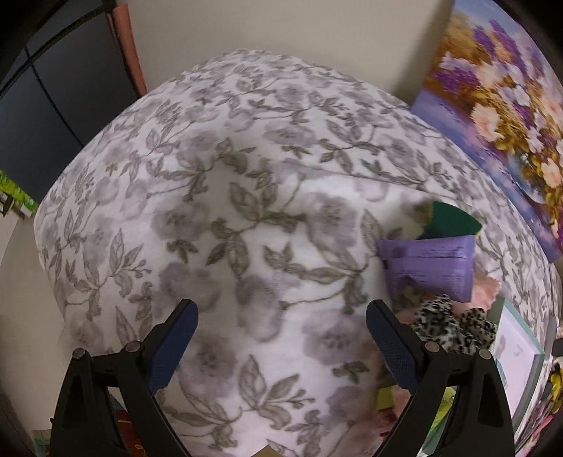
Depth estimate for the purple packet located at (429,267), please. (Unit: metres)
0.161 m

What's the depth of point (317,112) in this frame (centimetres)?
30.2 cm

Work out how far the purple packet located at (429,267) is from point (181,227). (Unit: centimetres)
25.4 cm

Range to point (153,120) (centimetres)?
29.5 cm

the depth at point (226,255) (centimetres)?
21.1 cm

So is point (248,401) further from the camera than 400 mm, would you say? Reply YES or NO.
NO

